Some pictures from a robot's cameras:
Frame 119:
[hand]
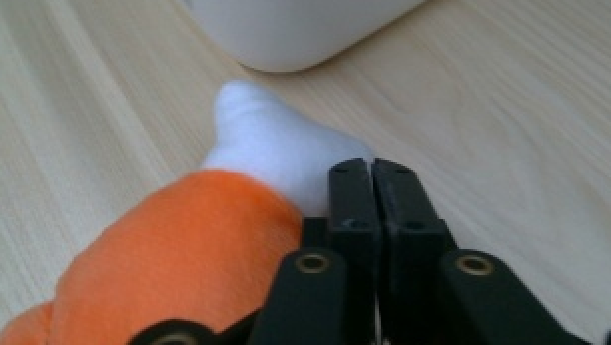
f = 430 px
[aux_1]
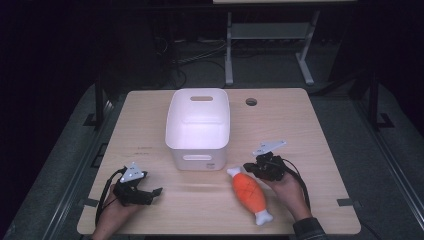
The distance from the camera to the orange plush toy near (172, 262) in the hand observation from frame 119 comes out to 9.9 centimetres.
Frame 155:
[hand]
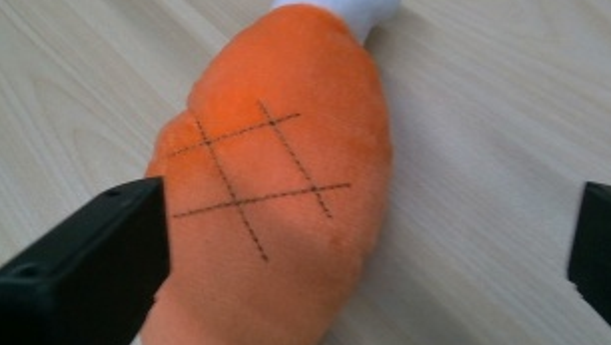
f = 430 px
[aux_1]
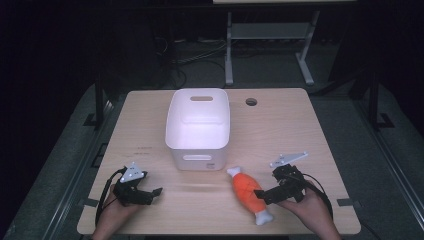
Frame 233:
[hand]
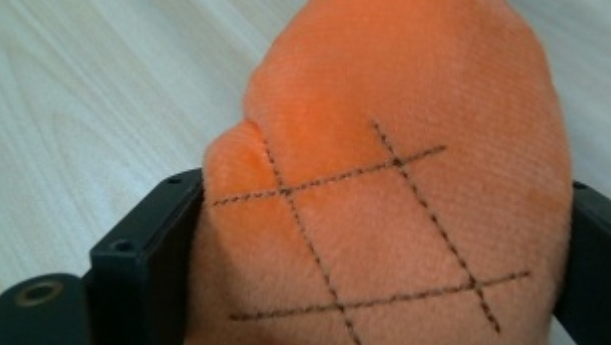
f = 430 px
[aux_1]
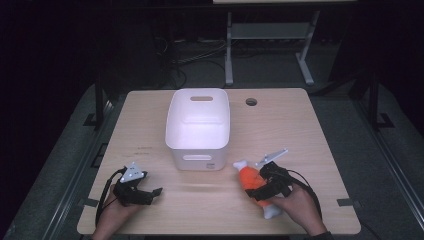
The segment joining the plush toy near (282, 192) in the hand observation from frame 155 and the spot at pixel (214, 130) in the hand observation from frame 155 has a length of 2.8 centimetres.
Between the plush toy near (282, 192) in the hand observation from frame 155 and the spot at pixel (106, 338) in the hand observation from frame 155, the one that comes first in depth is the spot at pixel (106, 338) in the hand observation from frame 155.
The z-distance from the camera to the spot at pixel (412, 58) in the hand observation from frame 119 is 17.7 centimetres.
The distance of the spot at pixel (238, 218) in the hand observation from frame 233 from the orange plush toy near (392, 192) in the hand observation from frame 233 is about 2.4 centimetres.
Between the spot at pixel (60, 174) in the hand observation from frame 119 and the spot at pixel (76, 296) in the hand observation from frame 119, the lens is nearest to the spot at pixel (76, 296) in the hand observation from frame 119.
